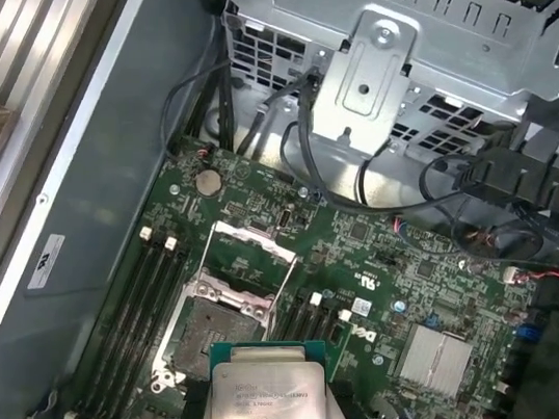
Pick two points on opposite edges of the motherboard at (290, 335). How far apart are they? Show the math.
Actual size ≈ 30.7 cm
Endpoints: (115, 275), (496, 406)
Size in the image = √((496 − 115)² + (406 − 275)²) = 403 px
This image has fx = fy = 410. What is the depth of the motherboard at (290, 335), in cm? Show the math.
Depth = focal length × actual size ÷ size in the image = 410 × 30.7 ÷ 403 = 31.2 cm
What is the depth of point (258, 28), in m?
0.26
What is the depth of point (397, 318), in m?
0.31
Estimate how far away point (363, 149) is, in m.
0.24
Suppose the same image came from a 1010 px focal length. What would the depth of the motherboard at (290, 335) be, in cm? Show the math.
Depth = focal length × actual size ÷ size in the image = 1010 × 30.7 ÷ 403 = 76.9 cm
